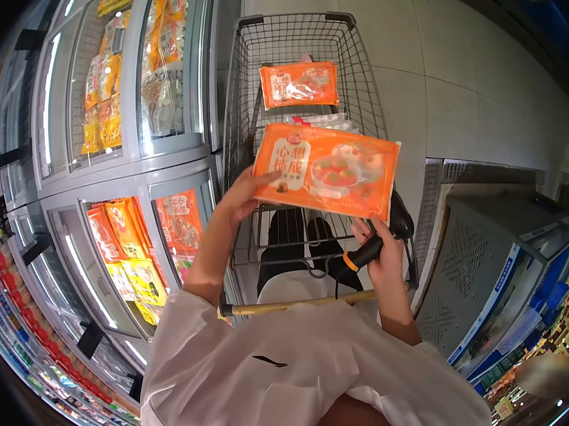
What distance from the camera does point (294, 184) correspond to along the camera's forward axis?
395 mm

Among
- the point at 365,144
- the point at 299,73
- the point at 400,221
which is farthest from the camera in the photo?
the point at 299,73

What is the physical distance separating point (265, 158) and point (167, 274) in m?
0.455

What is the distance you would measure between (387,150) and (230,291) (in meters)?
0.725

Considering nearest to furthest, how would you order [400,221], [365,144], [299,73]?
[400,221]
[365,144]
[299,73]

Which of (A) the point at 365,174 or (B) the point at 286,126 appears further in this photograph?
(B) the point at 286,126

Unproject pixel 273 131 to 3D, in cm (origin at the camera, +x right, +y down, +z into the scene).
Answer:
(-2.4, -16.3, 41.5)

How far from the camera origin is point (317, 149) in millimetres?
394

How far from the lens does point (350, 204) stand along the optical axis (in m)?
0.371

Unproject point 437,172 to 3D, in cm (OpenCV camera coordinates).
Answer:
(115.6, -31.1, 134.2)

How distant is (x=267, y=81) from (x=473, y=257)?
1667 millimetres

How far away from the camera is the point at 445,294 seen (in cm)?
140.2

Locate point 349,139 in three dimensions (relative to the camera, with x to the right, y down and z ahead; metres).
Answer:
(0.125, -0.143, 0.391)

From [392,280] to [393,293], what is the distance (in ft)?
0.088

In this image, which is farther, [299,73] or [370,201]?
[299,73]

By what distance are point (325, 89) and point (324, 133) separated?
16.42 inches

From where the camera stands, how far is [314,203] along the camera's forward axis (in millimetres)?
381

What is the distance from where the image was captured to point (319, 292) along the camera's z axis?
546mm

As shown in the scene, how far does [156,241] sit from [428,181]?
167.7 cm

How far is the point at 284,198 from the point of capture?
15.80 inches

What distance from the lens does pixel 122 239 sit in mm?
760

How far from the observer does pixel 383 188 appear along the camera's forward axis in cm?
36.3
